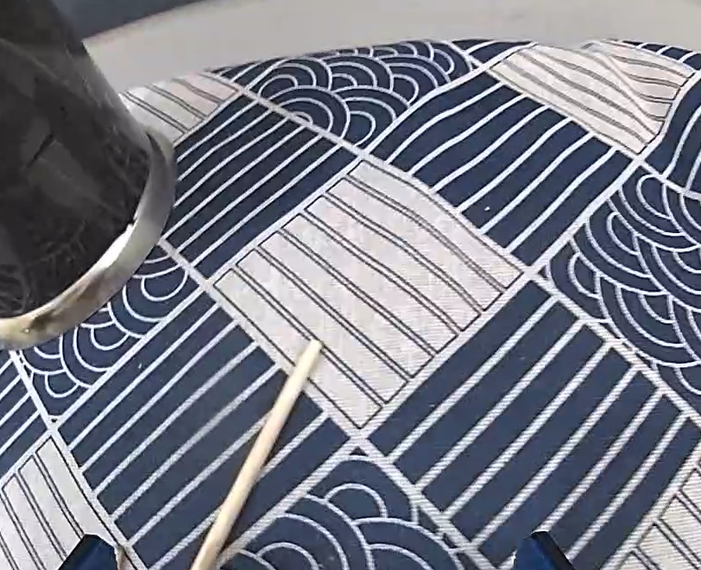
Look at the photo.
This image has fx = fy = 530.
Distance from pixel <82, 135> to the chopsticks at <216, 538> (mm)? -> approx 134 millimetres
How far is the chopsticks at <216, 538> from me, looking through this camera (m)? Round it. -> About 0.13 metres.
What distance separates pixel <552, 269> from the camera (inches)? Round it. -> It's about 6 inches away.
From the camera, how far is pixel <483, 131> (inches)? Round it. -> Pixel <483, 131> sits about 8 inches away.
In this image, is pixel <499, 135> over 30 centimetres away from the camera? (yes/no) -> no
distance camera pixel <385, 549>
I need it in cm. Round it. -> About 13 centimetres from the camera.
